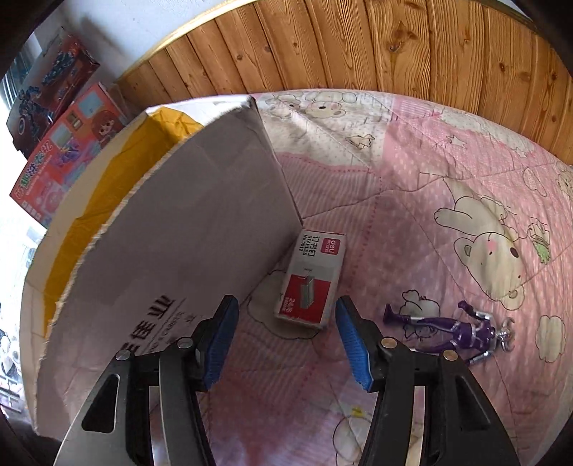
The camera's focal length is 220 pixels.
Operator: Should a centred tool travel away from or towards the left side of the frame to grab the pink bear-print bed cover located at (448, 208)?
Robot: away from
Operator: To bring the pink bear-print bed cover located at (448, 208) to the middle of the view, should the image content be dragged right or left?
Robot: left
